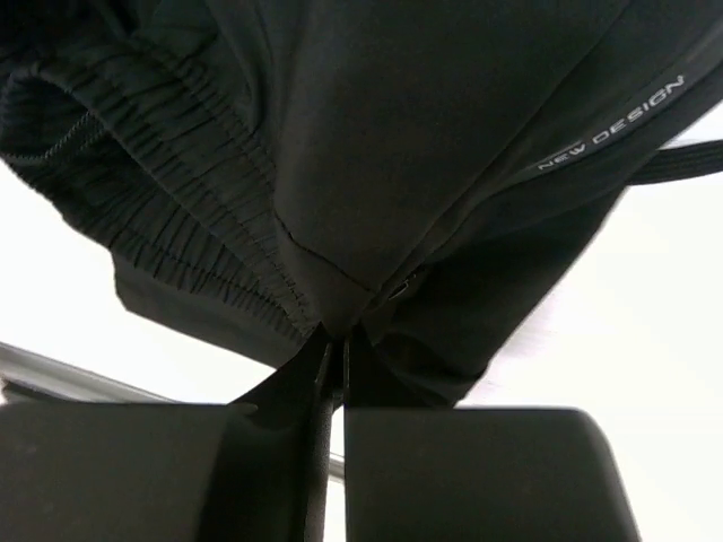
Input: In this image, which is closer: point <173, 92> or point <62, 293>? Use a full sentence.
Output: Of point <173, 92> and point <62, 293>, the shallower in depth is point <173, 92>.
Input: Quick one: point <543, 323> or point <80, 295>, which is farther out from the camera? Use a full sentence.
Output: Out of point <80, 295> and point <543, 323>, the one further from the camera is point <80, 295>.
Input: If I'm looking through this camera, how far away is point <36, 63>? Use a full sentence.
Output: Point <36, 63> is at a depth of 17.3 centimetres.
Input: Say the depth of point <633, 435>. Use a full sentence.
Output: Point <633, 435> lies at roughly 20.0 centimetres from the camera.
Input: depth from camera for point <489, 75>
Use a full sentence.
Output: Relative to the camera, point <489, 75> sits at a depth of 12.9 centimetres.
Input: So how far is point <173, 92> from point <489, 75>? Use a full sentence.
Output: Point <173, 92> and point <489, 75> are 12.7 centimetres apart.
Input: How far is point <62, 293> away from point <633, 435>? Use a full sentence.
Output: Measured point to point, point <62, 293> and point <633, 435> are 34.9 centimetres apart.
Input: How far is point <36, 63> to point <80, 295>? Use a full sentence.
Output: The vector from point <36, 63> to point <80, 295> has a length of 16.5 centimetres.
